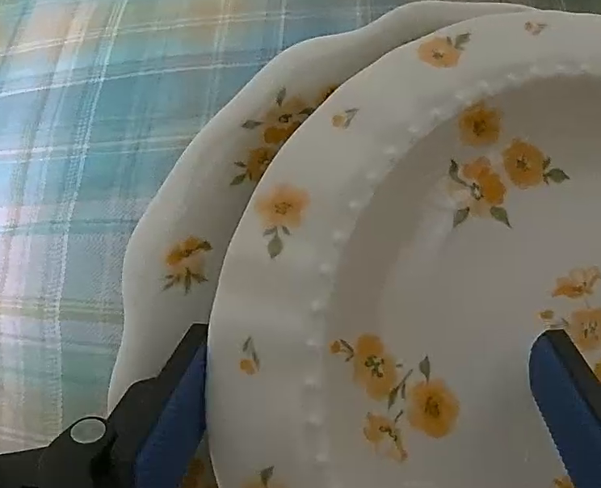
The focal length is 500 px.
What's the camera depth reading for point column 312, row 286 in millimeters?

108

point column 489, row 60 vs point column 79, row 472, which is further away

point column 489, row 60

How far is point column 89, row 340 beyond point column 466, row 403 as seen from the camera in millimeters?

36

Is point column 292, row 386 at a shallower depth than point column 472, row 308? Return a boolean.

True

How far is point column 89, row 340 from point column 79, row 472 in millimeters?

91

